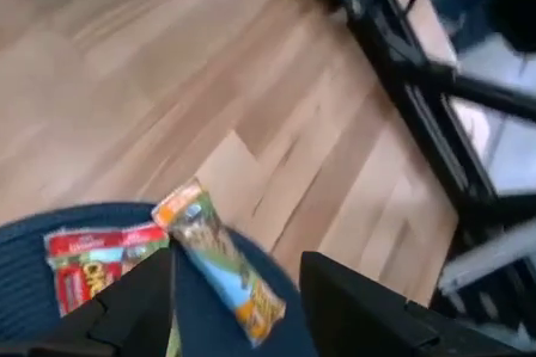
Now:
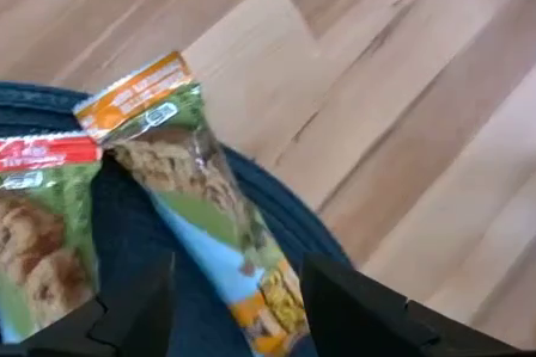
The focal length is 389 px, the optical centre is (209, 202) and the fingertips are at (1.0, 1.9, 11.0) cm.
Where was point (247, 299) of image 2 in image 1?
[245, 304]
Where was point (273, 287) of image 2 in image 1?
[257, 295]
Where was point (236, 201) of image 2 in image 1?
[234, 251]
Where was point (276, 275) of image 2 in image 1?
[258, 289]
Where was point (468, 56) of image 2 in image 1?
[332, 157]
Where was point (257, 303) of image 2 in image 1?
[251, 306]
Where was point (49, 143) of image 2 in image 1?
[144, 231]
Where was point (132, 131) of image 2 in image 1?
[180, 221]
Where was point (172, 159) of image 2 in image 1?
[202, 232]
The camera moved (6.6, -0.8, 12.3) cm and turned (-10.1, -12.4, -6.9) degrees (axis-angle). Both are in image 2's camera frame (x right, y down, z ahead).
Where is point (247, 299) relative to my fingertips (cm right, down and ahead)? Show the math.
Same point in image 1: (245, 304)
Lens distortion: small
Without the rotation = (245, 304) rotated by (10.1, 12.4, 6.9) degrees = (322, 245)
Parallax in x = 322 - 247 = 75 px
Pixels from centre = 322 - 209 = 113 px
Depth = (focal length * move right - pixels from centre * move ahead) / parallax = (389 * 6.6 - 113 * 12.3) / 75 = (2567.4 - 1389.9) / 75 = 1177.5 / 75 = 15.7 cm
Right of the camera = (x - centre x) * depth / focal length = (247 - 209) * 15.7 / 389 = 1.5 cm
Down from the camera = (y - centre y) * depth / focal length = (299 - 202) * 15.7 / 389 = 3.9 cm
From the fingertips = (right, down, depth) - fingertips = (1.5, 3.9, 15.7) - (1.0, 1.9, 11.0) = (0.5, 2.0, 4.7) cm
If I closed now, would that point be between the fingertips? no
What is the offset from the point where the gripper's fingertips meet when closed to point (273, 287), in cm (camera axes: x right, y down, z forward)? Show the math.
Same point in image 1: (257, 295)
Lens distortion: small
Without the rotation = (257, 295) rotated by (10.1, 12.4, 6.9) degrees = (336, 238)
Parallax in x = 336 - 273 = 63 px
Pixels from centre = 336 - 209 = 127 px
Depth = (focal length * move right - pixels from centre * move ahead) / parallax = (389 * 6.6 - 127 * 12.3) / 63 = (2567.4 - 1562.1) / 63 = 1005.3 / 63 = 16.0 cm
Right of the camera = (x - centre x) * depth / focal length = (273 - 209) * 16.0 / 389 = 2.6 cm
Down from the camera = (y - centre y) * depth / focal length = (287 - 202) * 16.0 / 389 = 3.5 cm
From the fingertips = (right, down, depth) - fingertips = (2.6, 3.5, 16.0) - (1.0, 1.9, 11.0) = (1.6, 1.6, 5.0) cm
If I closed now, would that point be between the fingertips? no
